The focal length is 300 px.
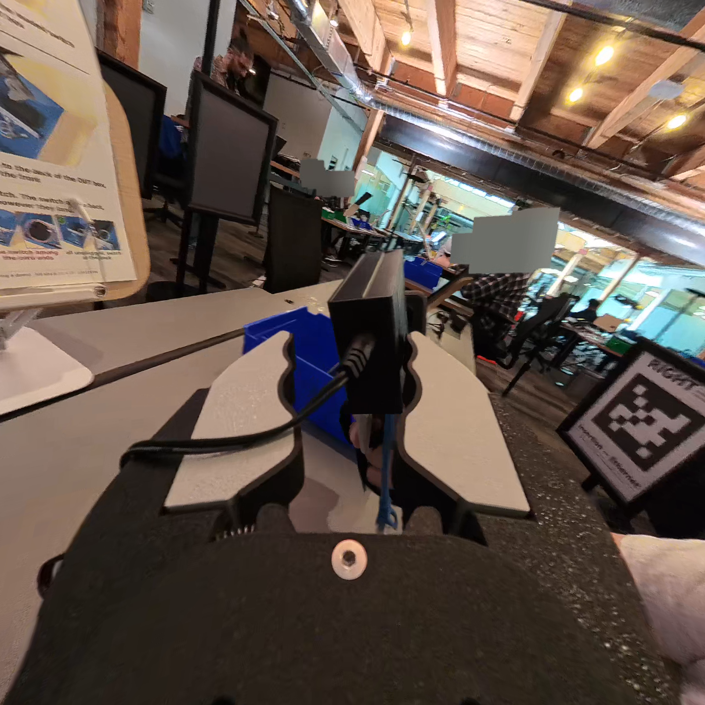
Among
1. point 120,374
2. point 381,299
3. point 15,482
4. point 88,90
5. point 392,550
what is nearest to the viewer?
point 392,550

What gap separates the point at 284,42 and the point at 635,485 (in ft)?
22.92

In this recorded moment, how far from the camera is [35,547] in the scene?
0.23 meters

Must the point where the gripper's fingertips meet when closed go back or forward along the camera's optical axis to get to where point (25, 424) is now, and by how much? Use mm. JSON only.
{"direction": "forward", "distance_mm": 167}

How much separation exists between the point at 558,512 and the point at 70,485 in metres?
0.39

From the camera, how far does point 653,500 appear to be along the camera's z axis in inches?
23.22

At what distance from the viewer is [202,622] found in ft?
0.14

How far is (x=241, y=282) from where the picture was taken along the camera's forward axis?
2.88m

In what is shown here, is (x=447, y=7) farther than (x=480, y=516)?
Yes

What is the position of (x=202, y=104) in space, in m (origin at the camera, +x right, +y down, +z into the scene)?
(-0.369, -0.612, 0.730)

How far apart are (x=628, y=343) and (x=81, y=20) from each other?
5.14 meters

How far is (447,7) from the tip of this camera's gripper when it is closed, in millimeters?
5240

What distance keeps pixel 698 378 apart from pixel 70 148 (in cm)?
101.0

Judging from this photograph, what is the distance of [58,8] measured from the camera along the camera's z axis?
276 millimetres

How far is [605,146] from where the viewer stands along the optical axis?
4467mm

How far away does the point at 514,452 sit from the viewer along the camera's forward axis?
7.3 cm

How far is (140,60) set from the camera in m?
3.60

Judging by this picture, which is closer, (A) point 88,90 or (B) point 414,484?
(B) point 414,484

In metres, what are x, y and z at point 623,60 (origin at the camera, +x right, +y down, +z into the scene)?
(2.864, -3.093, 3.128)

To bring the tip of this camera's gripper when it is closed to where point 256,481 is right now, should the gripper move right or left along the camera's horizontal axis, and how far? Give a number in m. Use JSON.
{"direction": "left", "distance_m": 0.021}

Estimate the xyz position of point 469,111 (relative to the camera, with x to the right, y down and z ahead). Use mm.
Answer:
(1958, -4049, 4968)

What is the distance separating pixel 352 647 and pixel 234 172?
41.75 inches

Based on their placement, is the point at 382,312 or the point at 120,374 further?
the point at 120,374

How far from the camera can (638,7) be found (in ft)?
5.61

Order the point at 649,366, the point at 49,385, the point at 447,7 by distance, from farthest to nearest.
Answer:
the point at 447,7, the point at 649,366, the point at 49,385

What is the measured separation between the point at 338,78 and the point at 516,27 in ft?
8.66

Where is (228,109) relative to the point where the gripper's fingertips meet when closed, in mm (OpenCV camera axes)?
(-324, -629, 632)
